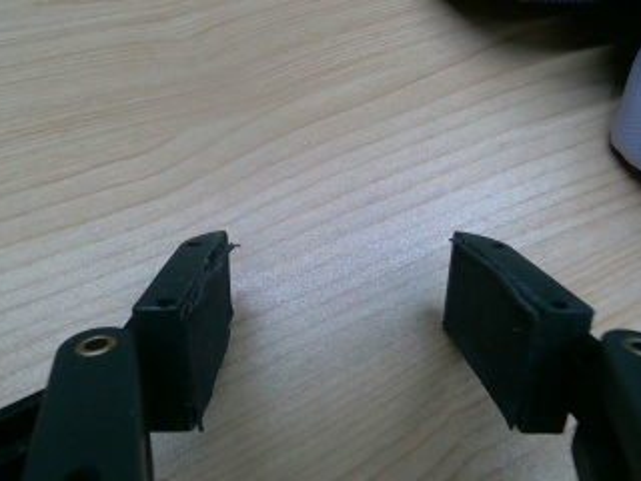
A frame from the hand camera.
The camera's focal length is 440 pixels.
The distance from the camera to the surface at x=75, y=317 is 10 centimeters.
In this image, the depth of the surface at x=403, y=369 is roughly 10 centimeters.
Relative to the camera, the surface at x=483, y=189 sits at a depth of 13 centimeters.
Of the surface at x=177, y=427 and the surface at x=617, y=153, the one with the larger depth is the surface at x=617, y=153.
